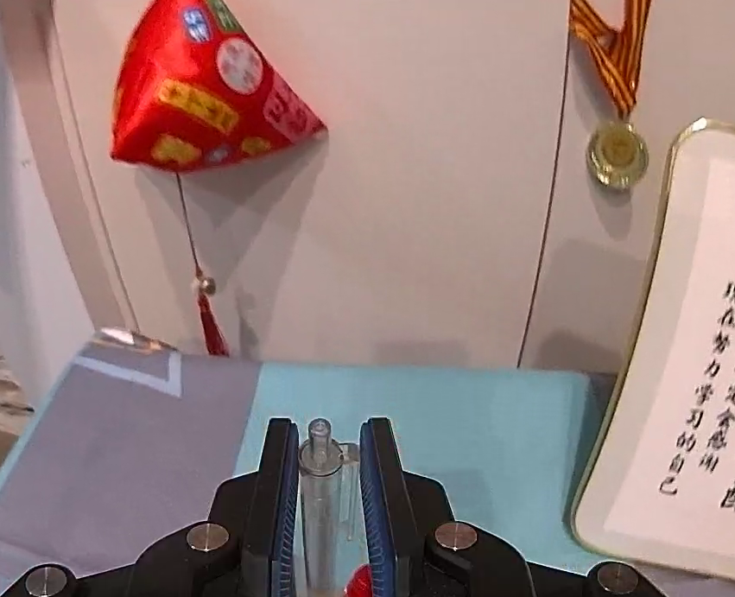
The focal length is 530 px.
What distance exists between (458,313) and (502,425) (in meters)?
0.27

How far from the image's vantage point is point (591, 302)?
1.925 feet

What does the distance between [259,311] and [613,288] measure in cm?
42.9

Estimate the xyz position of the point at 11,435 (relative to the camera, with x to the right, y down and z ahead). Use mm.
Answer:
(-768, 303, 943)

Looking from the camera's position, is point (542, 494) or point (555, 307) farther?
point (555, 307)

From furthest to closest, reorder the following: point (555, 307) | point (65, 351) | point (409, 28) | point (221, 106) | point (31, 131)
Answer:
point (65, 351)
point (555, 307)
point (31, 131)
point (409, 28)
point (221, 106)

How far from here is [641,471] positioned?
0.829 ft

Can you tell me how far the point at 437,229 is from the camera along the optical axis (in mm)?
555

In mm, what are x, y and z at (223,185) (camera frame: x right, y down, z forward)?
(-155, -123, 552)

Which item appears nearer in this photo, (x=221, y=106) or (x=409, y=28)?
(x=221, y=106)

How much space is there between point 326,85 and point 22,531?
1.474 feet

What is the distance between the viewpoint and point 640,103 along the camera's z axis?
438mm

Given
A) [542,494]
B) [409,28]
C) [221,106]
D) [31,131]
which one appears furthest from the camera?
[31,131]

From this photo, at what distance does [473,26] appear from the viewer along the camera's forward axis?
1.389 feet

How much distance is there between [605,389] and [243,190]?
40.6cm

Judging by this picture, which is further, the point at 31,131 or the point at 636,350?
the point at 31,131

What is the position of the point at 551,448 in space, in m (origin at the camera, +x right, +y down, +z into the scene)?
(0.126, 0.101, 0.336)

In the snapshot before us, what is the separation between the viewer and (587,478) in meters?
0.27

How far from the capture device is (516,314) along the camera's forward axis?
2.002ft

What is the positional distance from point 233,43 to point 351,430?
315mm

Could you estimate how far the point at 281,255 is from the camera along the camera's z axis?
0.60m

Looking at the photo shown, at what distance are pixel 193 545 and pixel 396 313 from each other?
55.9cm

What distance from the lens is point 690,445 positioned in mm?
240
